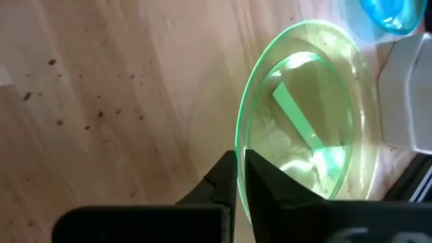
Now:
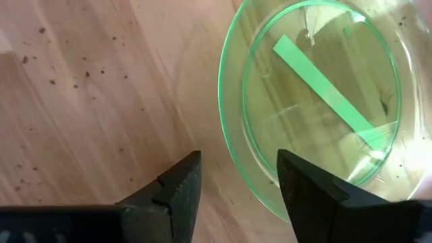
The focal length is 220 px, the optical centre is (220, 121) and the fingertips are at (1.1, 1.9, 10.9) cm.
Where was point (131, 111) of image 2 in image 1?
[144, 153]
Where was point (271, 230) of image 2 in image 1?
out of view
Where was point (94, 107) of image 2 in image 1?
[105, 151]
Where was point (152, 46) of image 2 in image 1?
[170, 86]
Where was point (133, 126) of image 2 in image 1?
[145, 168]
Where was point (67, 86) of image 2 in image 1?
[77, 127]
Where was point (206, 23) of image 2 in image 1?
[222, 68]
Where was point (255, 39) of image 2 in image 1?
[258, 86]
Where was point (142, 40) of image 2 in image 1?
[160, 79]
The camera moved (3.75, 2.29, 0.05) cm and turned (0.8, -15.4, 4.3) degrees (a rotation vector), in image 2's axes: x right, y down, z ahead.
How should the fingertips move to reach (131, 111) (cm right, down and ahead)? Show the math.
Match in image 1: (144, 153)
Lens distortion: small
With the camera's turn undone = (144, 153) rotated by (-0.8, 15.4, -4.3) degrees = (208, 158)
Disparity in x = 208 − 131 = 77 px
Pixels from centre = 208 − 220 = -12 px
Depth = (focal length × move right − pixels from centre × move ahead) ÷ disparity = (220 × 3.75 − (-12) × 0.05) ÷ 77 = (825 − (-0.6)) ÷ 77 = 825.6 ÷ 77 = 10.7 cm
Right of the camera = (x − centre x) × depth ÷ focal length = (131 − 220) × 10.7 ÷ 220 = -4.3 cm
Down from the camera = (y − centre y) × depth ÷ focal length = (111 − 121) × 10.7 ÷ 220 = -0.5 cm
From the fingertips = (right, down, depth) − fingertips = (-4.3, -0.5, 10.7) − (1.1, 1.9, 10.9) = (-5.4, -2.4, -0.2) cm
Between the fingers? no
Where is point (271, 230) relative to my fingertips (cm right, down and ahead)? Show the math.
Match in image 1: out of view, so can't triangulate
Depth by eye ≈ 12.7 cm
Right of the camera = (x − centre x) × depth ÷ focal length = (271 − 220) × 12.7 ÷ 220 = 2.9 cm
Down from the camera = (y − centre y) × depth ÷ focal length = (230 − 121) × 12.7 ÷ 220 = 6.3 cm
From the fingertips = (right, down, depth) − fingertips = (2.9, 6.3, 12.7) − (1.1, 1.9, 10.9) = (1.8, 4.4, 1.8) cm
Between the fingers? no
